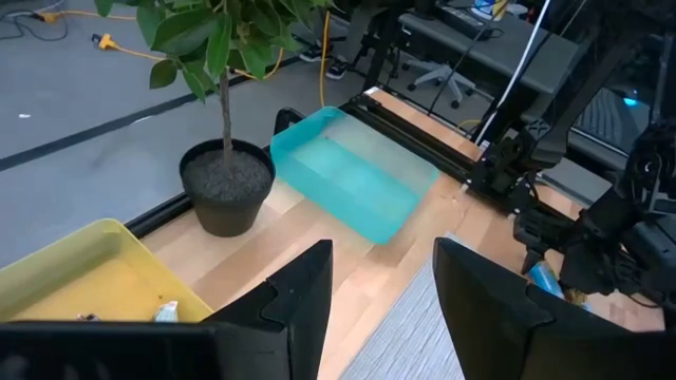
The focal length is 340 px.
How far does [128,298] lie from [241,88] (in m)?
2.164

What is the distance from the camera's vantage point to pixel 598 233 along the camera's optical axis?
46.7 centimetres

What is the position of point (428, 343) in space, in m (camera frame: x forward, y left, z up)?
(0.461, -0.118, -0.203)

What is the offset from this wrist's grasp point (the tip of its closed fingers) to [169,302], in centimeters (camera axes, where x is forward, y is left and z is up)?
(28.1, 20.7, -10.6)

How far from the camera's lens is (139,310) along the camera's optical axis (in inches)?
15.54

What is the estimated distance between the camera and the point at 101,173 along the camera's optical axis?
1.550 meters

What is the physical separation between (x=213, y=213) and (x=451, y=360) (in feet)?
1.202

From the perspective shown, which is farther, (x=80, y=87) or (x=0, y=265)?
(x=80, y=87)

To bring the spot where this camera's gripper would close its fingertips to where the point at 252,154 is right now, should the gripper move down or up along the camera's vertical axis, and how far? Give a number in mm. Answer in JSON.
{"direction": "up", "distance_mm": 76}

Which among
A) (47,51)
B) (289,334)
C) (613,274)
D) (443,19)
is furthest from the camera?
(47,51)

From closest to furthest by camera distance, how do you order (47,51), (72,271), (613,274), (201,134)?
(72,271)
(613,274)
(201,134)
(47,51)

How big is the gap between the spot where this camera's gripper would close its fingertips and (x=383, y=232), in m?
0.429

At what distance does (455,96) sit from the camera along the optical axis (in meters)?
3.175

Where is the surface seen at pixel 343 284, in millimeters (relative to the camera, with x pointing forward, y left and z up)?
(490, -4, -130)

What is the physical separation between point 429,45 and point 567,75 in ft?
1.683

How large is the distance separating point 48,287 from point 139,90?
6.633 feet

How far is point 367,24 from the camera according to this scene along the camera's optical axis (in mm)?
2781

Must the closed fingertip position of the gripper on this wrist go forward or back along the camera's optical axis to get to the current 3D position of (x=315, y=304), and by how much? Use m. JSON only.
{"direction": "back", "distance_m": 0.030}

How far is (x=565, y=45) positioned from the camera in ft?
3.899

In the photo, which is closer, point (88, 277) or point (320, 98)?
point (88, 277)

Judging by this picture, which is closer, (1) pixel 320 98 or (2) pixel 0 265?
(2) pixel 0 265

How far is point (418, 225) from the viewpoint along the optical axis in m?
0.616

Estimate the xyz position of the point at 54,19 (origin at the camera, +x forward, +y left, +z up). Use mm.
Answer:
(2338, 1979, 1201)

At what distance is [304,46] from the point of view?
10.003ft

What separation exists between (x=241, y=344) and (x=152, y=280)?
17.17 inches

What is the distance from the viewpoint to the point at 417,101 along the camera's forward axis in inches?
116.24

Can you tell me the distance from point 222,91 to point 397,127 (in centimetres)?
51.8
